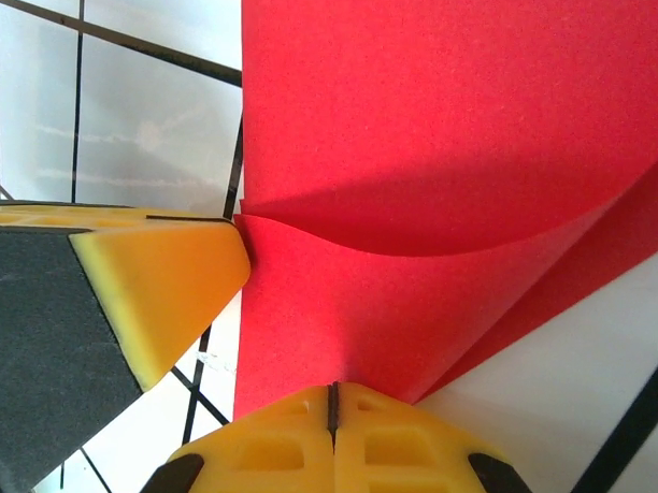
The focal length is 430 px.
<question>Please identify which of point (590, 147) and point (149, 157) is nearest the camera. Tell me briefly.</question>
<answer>Should be point (590, 147).</answer>
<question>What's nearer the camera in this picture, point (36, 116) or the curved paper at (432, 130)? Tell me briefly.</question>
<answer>The curved paper at (432, 130) is in front.</answer>
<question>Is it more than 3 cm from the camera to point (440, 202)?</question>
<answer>Yep</answer>
